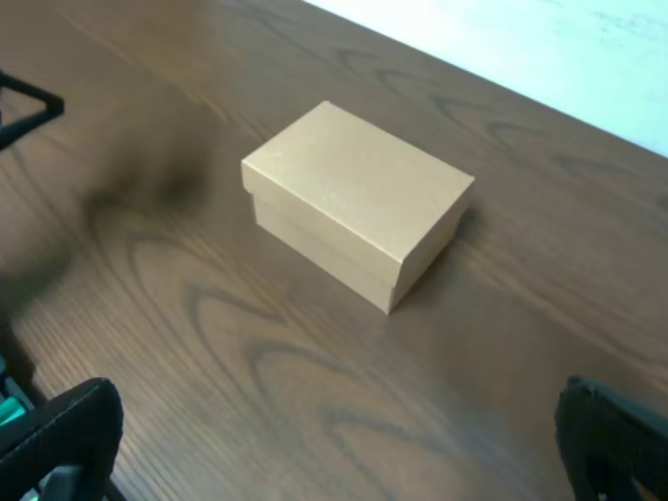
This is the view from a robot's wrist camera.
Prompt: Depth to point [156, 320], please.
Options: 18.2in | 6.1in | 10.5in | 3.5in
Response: 18.2in

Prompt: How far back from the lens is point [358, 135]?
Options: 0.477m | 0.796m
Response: 0.477m

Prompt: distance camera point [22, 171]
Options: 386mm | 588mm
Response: 588mm

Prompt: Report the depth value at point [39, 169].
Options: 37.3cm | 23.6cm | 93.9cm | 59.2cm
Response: 59.2cm

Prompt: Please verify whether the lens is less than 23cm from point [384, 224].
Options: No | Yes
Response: No

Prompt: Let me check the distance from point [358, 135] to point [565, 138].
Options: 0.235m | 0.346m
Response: 0.346m

